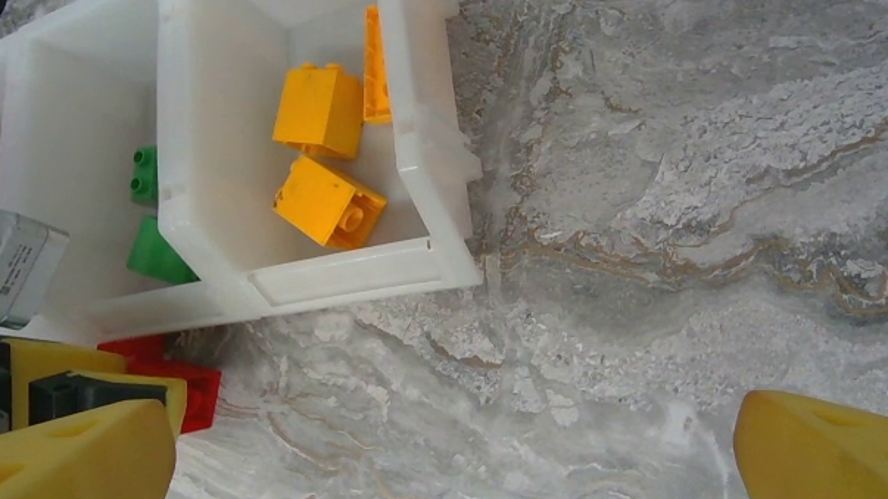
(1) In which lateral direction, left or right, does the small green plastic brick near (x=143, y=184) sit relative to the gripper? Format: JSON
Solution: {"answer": "left"}
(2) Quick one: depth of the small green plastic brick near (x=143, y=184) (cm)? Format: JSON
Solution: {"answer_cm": 33.5}
